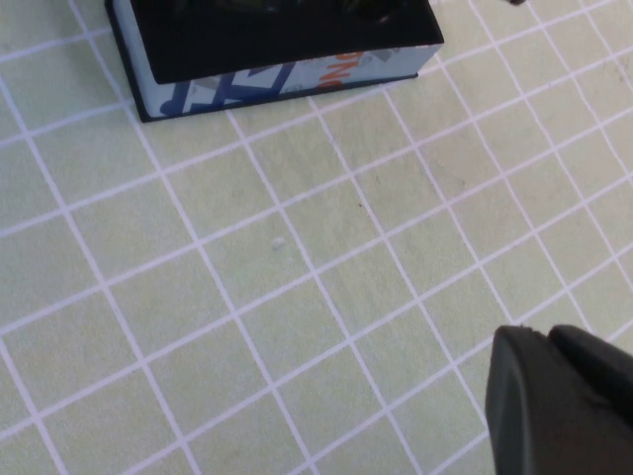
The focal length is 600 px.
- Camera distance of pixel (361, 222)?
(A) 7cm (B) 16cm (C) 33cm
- C
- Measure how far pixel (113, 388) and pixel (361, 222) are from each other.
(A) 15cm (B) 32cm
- A
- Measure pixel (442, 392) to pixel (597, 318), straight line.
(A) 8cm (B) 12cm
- B
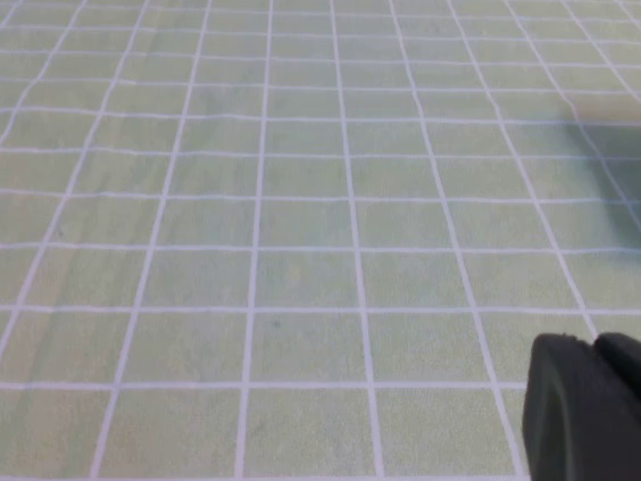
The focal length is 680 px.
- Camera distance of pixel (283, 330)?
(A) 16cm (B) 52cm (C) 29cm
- C
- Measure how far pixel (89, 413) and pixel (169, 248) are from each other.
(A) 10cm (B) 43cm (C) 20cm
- A
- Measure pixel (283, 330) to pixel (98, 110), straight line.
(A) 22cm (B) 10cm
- A
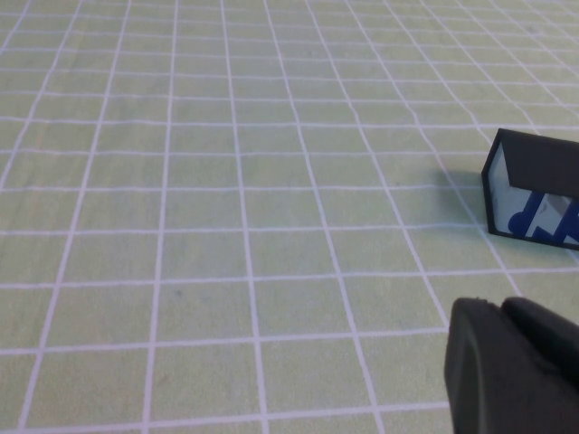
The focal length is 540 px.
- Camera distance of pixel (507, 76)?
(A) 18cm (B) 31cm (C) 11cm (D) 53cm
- D
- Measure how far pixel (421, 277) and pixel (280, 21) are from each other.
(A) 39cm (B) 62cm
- A
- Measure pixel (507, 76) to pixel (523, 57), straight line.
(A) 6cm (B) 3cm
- A
